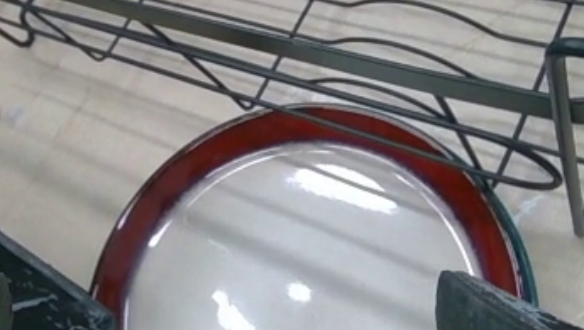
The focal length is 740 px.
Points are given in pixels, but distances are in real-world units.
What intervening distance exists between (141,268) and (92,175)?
9.6 centimetres

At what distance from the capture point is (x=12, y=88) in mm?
505

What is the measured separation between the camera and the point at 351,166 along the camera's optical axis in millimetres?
368

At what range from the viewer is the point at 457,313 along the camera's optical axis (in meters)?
0.137

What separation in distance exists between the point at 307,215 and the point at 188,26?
129mm

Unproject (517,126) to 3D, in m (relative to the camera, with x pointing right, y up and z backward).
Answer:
(0.103, 0.019, -0.349)

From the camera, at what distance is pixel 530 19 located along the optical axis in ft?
1.262

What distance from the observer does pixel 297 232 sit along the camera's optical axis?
364 millimetres

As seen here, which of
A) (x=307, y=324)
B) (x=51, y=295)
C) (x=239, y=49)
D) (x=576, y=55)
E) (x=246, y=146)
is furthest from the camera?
(x=239, y=49)

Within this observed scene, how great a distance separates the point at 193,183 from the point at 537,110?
0.212m

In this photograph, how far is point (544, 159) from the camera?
1.159 feet

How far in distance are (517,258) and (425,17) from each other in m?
0.150

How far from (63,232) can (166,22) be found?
208mm

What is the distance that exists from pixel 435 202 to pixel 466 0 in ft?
0.403

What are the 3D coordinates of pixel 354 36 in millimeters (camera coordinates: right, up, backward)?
(34, 73, -415)

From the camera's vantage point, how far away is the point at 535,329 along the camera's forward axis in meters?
0.108

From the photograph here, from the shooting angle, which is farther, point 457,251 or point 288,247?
point 288,247

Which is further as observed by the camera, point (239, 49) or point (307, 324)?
point (239, 49)

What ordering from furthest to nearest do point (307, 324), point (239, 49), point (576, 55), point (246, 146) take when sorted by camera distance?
point (239, 49)
point (246, 146)
point (307, 324)
point (576, 55)

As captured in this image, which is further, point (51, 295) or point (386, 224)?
point (386, 224)

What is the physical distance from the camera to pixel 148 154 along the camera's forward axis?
1.446 ft

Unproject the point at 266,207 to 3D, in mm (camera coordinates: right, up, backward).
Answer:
(-14, -21, -375)

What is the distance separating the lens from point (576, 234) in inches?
13.42
